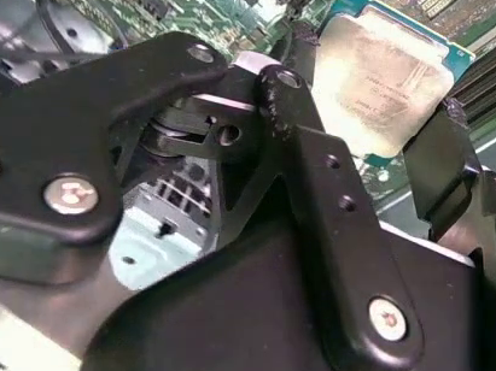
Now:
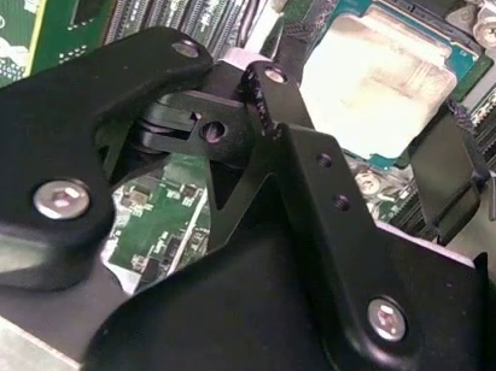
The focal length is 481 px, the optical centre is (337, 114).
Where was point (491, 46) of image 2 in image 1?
out of view
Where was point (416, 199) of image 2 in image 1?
hidden
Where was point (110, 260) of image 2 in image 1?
hidden
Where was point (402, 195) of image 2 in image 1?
hidden
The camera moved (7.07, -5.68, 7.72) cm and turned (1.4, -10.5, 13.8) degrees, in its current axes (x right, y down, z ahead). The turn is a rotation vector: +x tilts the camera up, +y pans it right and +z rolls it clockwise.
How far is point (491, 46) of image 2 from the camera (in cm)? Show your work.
Match in image 1: out of view, so can't triangulate
Estimated depth ≈ 14.2 cm
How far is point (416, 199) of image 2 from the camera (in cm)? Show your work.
Match in image 1: hidden, so can't triangulate
Estimated depth ≈ 18.5 cm
